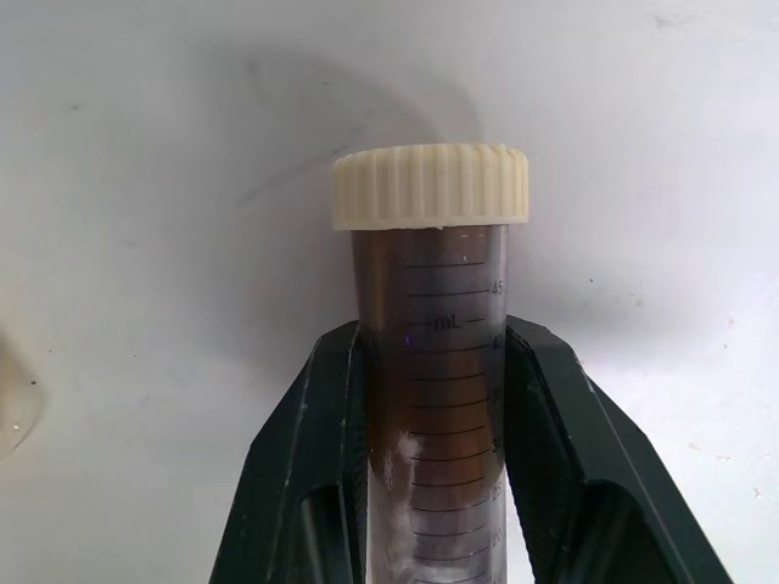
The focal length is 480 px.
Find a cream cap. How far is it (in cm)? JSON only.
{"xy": [431, 186], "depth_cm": 7.2}
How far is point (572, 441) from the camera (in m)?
0.063
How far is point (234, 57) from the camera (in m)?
0.091
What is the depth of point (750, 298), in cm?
10.5
